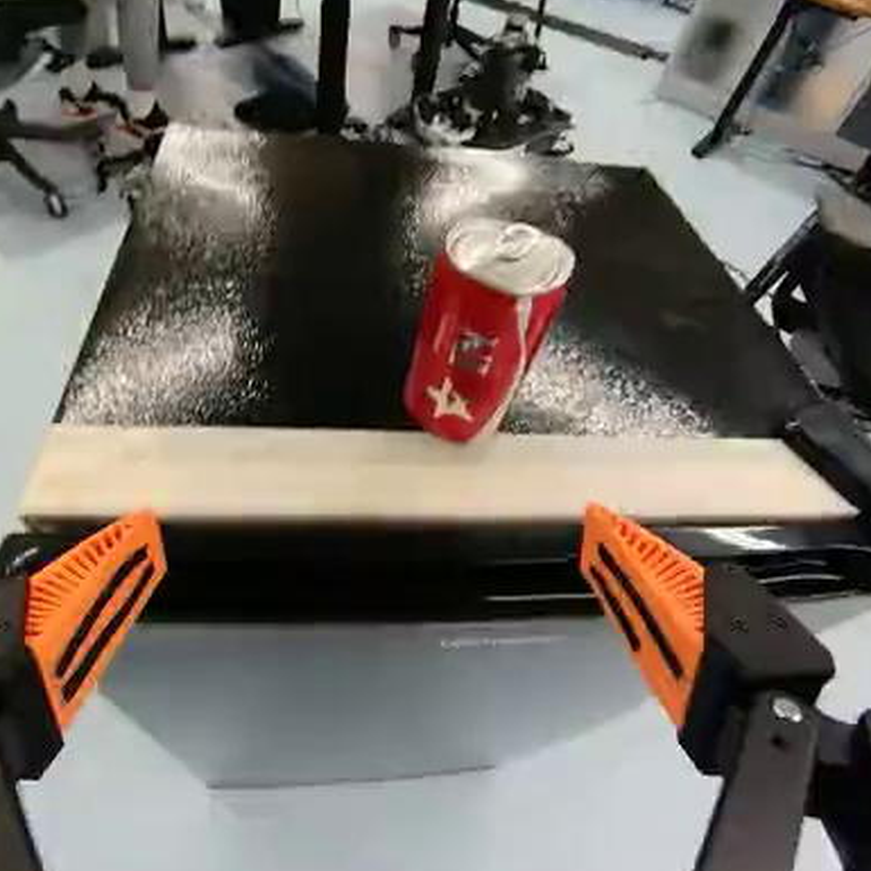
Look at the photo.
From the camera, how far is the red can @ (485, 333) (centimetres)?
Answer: 23.0 centimetres.
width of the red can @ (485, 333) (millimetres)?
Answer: 55 millimetres.
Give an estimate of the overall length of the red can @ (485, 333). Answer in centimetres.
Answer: 11.0 centimetres.
